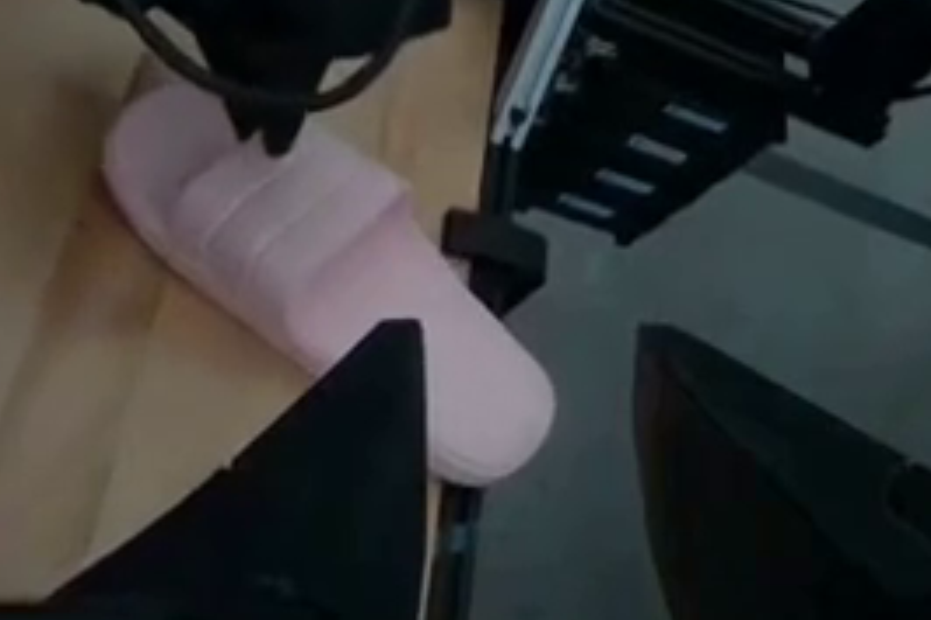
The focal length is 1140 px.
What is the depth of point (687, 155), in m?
0.798
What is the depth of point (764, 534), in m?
0.075
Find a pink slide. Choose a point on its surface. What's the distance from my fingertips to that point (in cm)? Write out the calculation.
Where the fingertips would meet: at (533, 388), depth ≈ 11.0 cm
Pink slide: at (285, 232), depth ≈ 53.8 cm
Ahead = object depth − fingertip depth = 53.8 − 11.0 = 42.8 cm
Right of the fingertips ≈ -7.8 cm
Down from the fingertips ≈ 0.1 cm
Total distance = √(ahead² + right² + down²) = √(42.8² + (-7.8)² + 0.1²) = 43.5 cm
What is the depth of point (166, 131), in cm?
56.5
